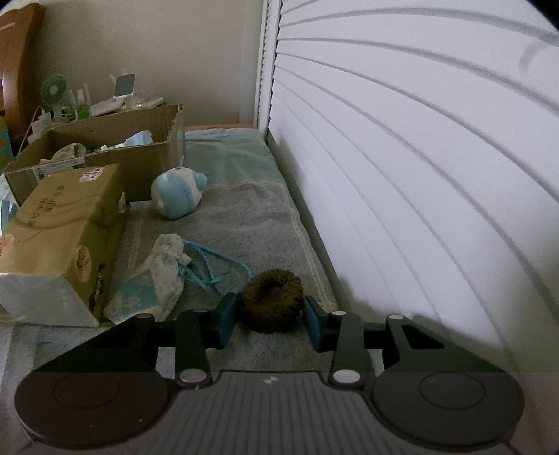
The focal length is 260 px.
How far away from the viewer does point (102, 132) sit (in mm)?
288

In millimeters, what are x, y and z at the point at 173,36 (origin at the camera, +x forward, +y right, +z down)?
(633, -347, -697)

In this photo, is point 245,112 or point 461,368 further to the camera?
point 245,112

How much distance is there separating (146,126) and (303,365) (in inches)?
13.50

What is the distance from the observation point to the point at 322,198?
0.24 m

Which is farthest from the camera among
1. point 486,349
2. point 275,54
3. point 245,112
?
point 245,112

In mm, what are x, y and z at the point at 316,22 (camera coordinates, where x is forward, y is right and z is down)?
(195, 42, -224)

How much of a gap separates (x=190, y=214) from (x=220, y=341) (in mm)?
161

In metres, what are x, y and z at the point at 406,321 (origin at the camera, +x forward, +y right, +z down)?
(0.085, 0.049, 0.030)

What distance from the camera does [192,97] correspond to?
811mm

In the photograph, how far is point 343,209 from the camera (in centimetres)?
19.6

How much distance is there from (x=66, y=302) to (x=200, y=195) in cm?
14.9

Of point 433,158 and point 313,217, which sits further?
point 313,217

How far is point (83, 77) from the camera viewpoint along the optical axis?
61.3cm

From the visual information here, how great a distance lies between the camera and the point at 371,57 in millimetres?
127

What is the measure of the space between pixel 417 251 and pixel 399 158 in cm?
5.0

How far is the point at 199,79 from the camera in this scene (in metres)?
0.77

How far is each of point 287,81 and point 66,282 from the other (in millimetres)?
352

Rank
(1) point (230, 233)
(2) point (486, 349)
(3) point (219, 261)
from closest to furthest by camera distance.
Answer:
(2) point (486, 349) < (3) point (219, 261) < (1) point (230, 233)

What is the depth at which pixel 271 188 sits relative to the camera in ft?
0.90

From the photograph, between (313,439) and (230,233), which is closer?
(313,439)

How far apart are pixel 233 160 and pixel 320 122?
133mm

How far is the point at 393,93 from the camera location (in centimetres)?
11.7
